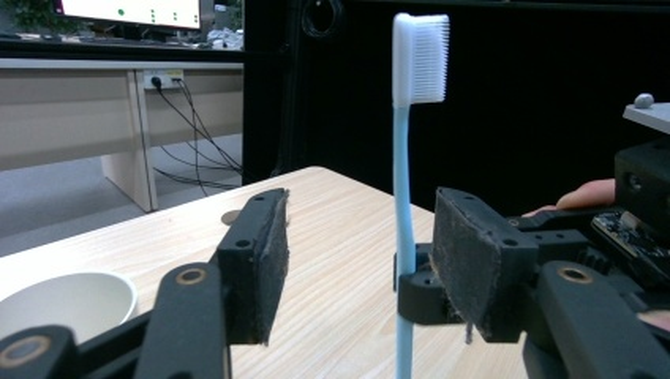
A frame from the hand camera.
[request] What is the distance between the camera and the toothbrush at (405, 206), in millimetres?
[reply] 136 millimetres
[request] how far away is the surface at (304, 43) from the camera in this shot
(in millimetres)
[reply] 1213 millimetres
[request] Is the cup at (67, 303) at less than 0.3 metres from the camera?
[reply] yes
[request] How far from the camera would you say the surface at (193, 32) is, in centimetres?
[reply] 161.2 centimetres
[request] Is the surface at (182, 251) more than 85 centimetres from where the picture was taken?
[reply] no
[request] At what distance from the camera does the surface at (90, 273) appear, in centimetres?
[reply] 21.2 centimetres
